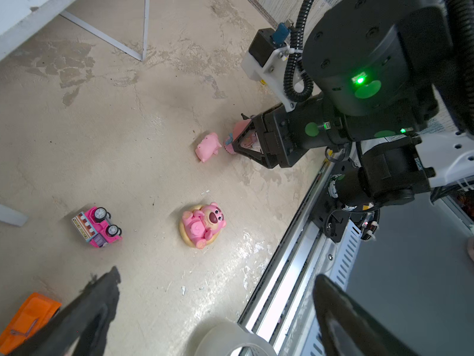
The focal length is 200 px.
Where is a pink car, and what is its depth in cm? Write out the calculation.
Location: (97, 226)
Opposite edges: (86, 211), (108, 243)
Span in the image = √((108 − 86)² + (243 − 211)²) = 39 px
Physical span ≈ 4.2 cm
Distance = focal length × physical span / span in the image = 200 × 4.2 / 39 = 21.5 cm
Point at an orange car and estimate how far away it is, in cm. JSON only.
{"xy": [26, 320], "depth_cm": 17.6}
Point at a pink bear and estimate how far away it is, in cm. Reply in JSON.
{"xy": [203, 225], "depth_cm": 26.0}
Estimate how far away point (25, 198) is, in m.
0.229
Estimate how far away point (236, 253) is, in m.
0.298
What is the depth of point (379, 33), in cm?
11.8
